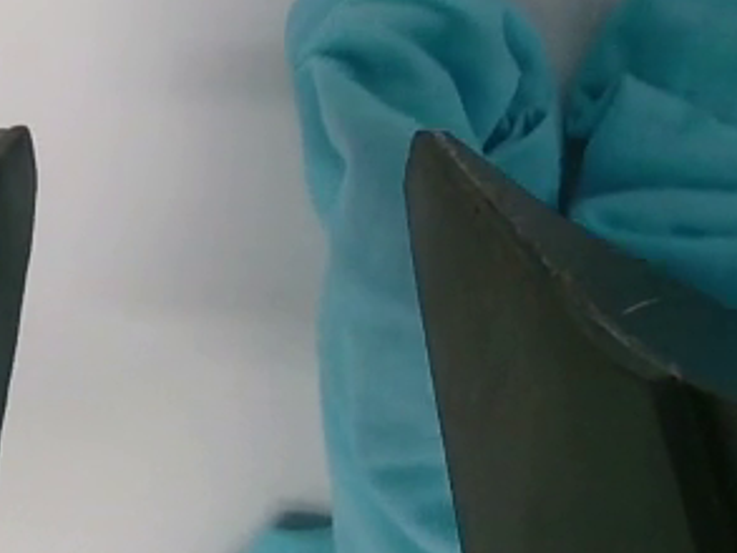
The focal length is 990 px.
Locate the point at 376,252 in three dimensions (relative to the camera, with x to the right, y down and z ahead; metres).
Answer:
(0.000, -0.005, 0.198)

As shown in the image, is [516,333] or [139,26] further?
[139,26]

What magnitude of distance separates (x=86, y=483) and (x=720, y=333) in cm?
18.6

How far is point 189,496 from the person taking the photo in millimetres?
243

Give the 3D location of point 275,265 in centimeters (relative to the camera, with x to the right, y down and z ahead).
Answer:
(-2.2, -0.3, 22.9)

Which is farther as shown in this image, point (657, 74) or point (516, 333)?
point (657, 74)

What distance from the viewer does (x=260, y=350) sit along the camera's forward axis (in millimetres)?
234

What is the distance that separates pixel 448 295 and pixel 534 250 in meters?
0.030

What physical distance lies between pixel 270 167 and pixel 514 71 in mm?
57

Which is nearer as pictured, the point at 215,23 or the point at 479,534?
the point at 479,534

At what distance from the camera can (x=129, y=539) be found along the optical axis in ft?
0.805

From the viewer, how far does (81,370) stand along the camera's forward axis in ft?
0.768

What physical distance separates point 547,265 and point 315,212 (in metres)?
0.126

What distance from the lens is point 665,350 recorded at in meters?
0.083

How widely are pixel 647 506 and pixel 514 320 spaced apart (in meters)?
0.030

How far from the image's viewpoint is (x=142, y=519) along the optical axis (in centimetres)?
24.4

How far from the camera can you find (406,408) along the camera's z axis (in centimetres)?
20.9

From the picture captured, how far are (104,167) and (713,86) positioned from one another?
0.414 ft

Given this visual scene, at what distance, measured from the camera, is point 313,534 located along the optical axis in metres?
0.248

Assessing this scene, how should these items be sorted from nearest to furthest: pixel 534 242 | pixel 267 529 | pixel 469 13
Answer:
pixel 534 242, pixel 469 13, pixel 267 529

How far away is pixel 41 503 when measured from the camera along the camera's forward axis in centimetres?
24.3

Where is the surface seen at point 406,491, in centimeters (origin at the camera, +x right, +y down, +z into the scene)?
(0.6, 4.3, 21.6)

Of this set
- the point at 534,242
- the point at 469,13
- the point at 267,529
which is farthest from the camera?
the point at 267,529
